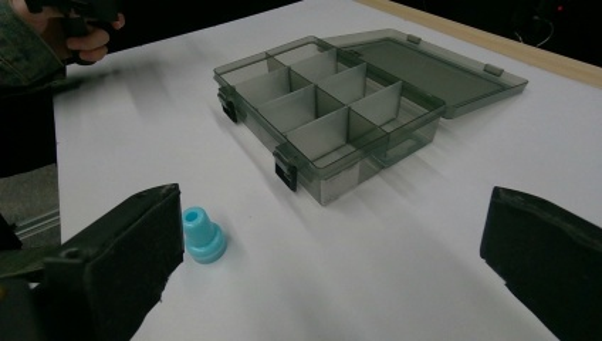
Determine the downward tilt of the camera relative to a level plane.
About 45°.

